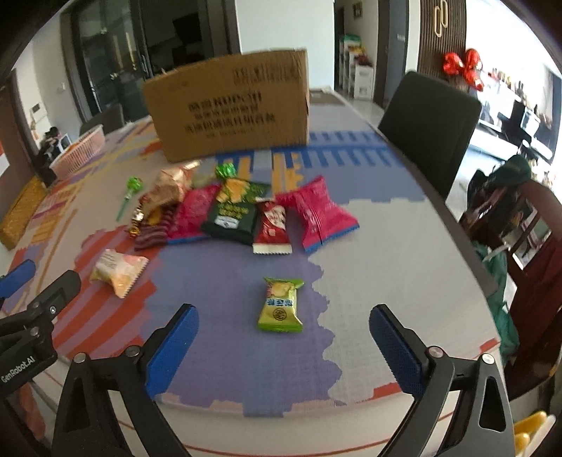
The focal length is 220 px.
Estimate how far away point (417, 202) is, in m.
0.226
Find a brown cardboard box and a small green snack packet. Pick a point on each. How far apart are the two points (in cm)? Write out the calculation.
Brown cardboard box: pixel (237, 102), depth ~ 24.2 cm
Small green snack packet: pixel (278, 316), depth ~ 14.5 cm
Gap across the image ~ 24.6 cm
Depth gap = 24.2 - 14.5 = 9.7 cm
Straight-line distance = sqrt(gap across the image**2 + depth gap**2) = sqrt(24.6**2 + 9.7**2) = 26.4 cm
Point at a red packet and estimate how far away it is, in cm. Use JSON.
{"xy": [272, 240], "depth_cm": 18.7}
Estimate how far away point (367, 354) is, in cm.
13.0
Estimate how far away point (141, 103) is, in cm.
123.4
